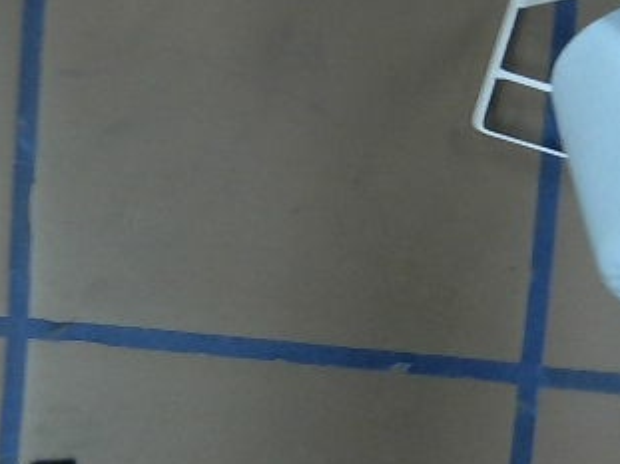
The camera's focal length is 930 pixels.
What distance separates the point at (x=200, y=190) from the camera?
42.3cm
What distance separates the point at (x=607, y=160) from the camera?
29.3cm
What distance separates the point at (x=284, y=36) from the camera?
41.1cm
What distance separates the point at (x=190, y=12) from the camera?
40.9cm
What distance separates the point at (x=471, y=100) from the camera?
41.7cm
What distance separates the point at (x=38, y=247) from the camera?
42.7cm
